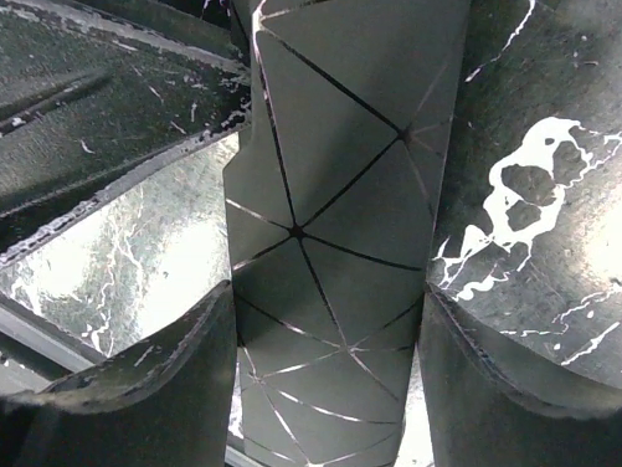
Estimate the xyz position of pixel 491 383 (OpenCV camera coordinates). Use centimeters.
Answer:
(2.9, 2.4, 7.8)

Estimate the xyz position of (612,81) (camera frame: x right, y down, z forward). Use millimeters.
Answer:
(78, -39, 120)

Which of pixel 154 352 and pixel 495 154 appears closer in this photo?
pixel 154 352

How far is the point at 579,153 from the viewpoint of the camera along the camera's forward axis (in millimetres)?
131

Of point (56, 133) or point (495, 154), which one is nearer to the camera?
point (56, 133)

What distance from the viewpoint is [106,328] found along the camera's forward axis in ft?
0.765

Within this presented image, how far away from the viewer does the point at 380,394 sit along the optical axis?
0.145 metres

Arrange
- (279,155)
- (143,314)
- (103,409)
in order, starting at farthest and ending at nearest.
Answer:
(143,314)
(279,155)
(103,409)

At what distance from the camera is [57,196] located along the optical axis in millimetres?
105

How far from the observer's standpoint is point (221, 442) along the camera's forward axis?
11.7 cm

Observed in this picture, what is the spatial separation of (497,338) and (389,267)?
3.6 centimetres

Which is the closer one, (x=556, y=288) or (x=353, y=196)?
(x=353, y=196)

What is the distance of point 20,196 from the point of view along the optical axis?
0.103 m

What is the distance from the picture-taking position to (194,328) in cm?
10.1

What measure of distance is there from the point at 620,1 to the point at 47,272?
238 mm

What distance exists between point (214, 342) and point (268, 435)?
6.6 cm

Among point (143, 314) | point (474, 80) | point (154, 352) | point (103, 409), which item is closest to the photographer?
point (103, 409)

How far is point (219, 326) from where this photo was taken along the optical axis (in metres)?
0.112

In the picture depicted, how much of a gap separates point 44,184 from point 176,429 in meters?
0.057

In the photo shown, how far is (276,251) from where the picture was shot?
12.4cm

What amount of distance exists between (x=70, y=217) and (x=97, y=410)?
6.2 cm

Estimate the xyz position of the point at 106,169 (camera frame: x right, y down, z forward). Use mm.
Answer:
(-44, -14, 106)

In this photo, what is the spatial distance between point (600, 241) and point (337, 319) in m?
0.083
